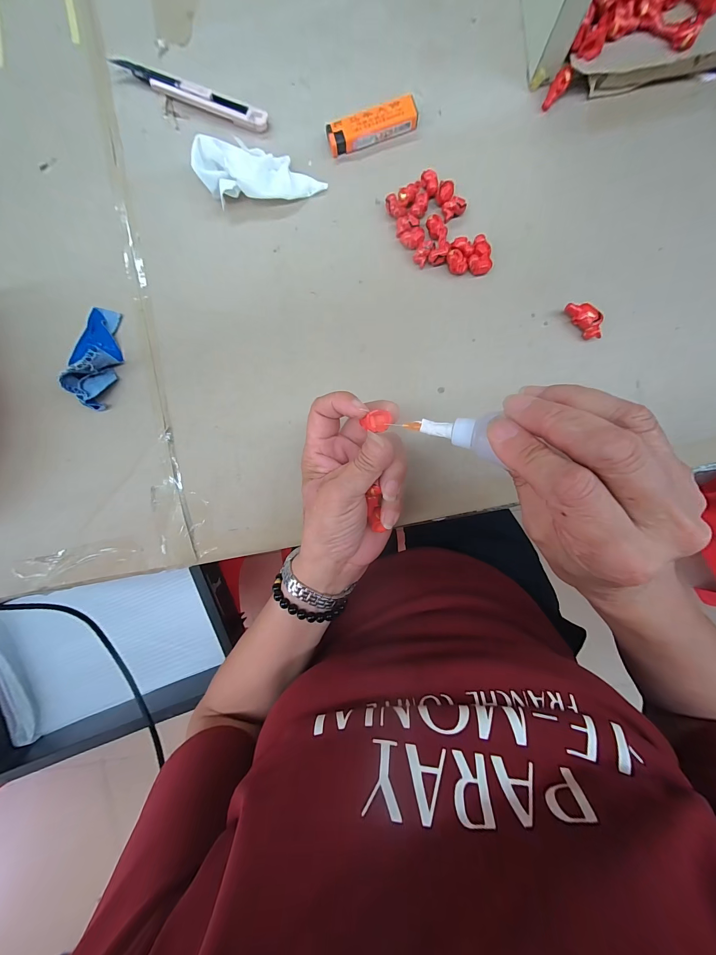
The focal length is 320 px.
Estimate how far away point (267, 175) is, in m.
0.265
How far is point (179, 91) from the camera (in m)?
0.288
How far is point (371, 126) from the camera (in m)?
0.280
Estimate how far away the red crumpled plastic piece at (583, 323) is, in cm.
27.3
